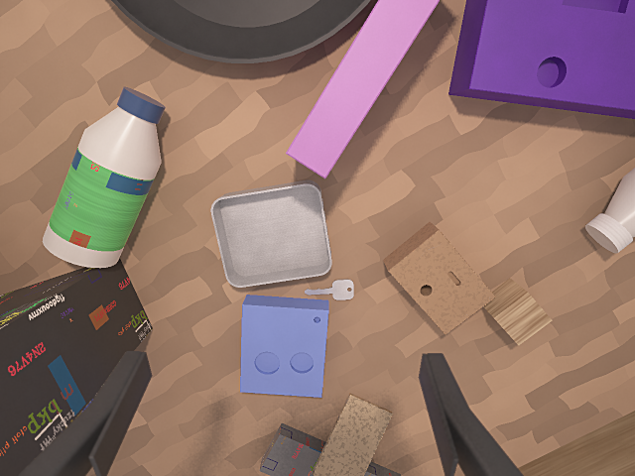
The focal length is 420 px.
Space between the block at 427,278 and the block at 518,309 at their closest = 11 mm
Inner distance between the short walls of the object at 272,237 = 84 mm
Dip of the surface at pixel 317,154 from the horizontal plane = 0 deg
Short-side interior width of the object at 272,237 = 72 mm
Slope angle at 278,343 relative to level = 0 deg
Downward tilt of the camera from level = 76 deg
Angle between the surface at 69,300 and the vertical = 0 deg
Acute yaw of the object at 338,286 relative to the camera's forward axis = 83 deg
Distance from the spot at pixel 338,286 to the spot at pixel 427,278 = 76 mm
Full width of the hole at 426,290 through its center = 10 mm
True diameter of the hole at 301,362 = 20 mm
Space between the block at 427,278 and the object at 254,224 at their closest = 44 mm
